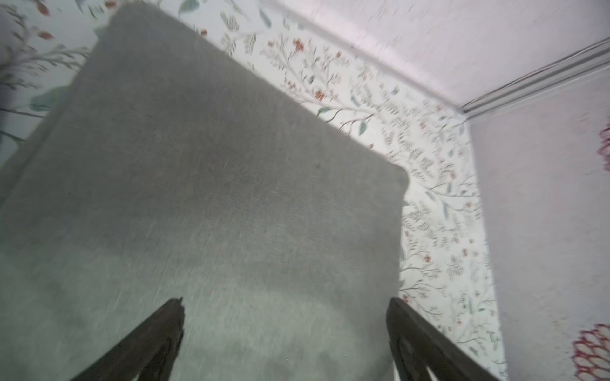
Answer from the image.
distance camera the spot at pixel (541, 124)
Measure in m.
Around 0.476 m.

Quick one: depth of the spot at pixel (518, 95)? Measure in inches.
Around 19.7 in.

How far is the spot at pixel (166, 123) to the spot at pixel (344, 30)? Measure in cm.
Around 31.2 cm.

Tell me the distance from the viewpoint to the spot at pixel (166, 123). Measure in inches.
Around 7.7 in.

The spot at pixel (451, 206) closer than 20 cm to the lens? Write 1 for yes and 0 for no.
0

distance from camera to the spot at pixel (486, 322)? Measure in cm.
Around 37.0 cm.

